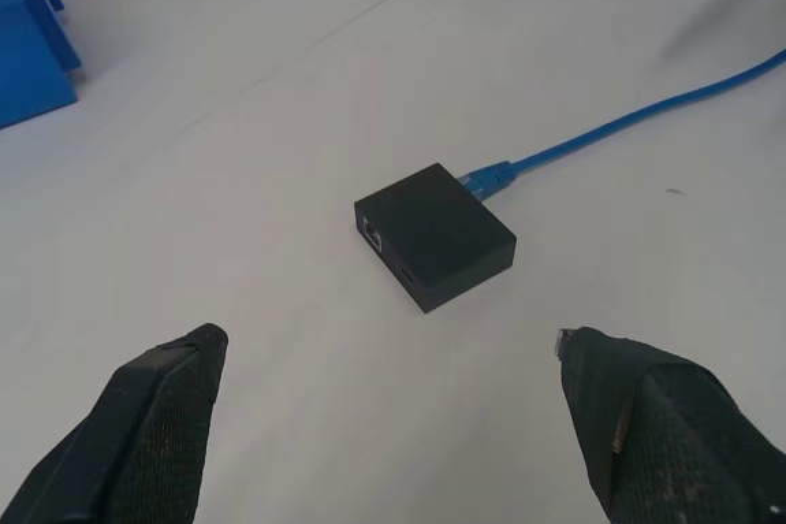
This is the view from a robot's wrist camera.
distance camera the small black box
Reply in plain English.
In camera coordinates, the small black box has a depth of 23.3cm.
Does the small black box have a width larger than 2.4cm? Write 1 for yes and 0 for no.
1
